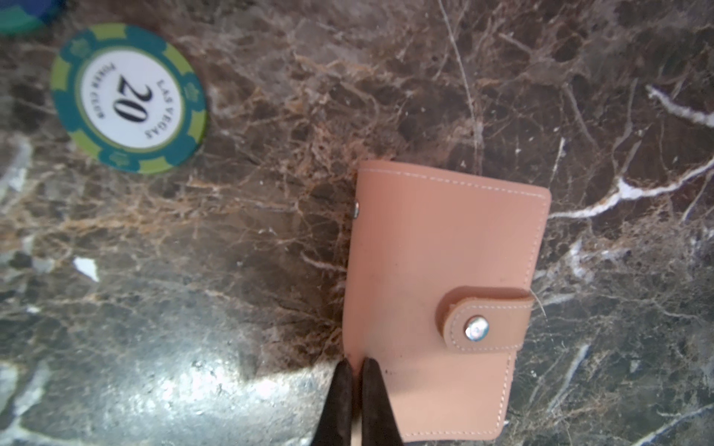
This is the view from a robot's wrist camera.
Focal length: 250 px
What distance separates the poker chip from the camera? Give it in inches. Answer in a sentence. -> The depth is 3.0in.
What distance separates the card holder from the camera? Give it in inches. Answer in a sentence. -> The depth is 3.6in.
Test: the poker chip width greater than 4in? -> no
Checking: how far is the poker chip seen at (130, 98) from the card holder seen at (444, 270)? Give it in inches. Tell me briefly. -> Around 4.5in, point to point.
